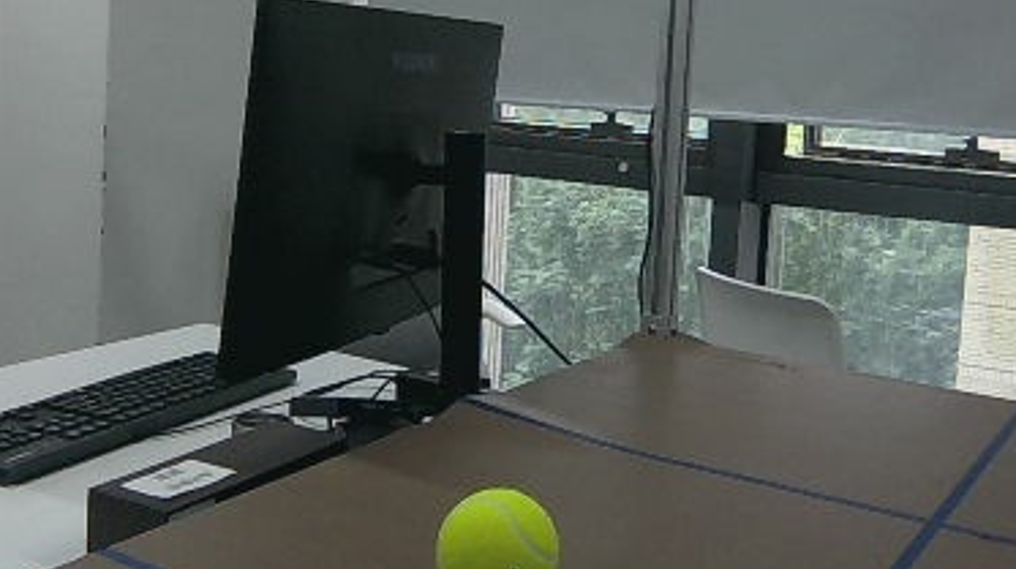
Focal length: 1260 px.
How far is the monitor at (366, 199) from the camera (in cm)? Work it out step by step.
Physical span ~ 31.9 cm
Opposite edges: (350, 345), (387, 12)
Apparent span = sqrt((387 - 350)**2 + (345 - 12)**2) = 335 px
Distance from the camera = focal length * physical span / apparent span = 1260 * 31.9 / 335 = 120.0 cm
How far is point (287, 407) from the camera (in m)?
1.39
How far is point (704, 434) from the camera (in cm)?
106.2
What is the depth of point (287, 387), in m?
1.48
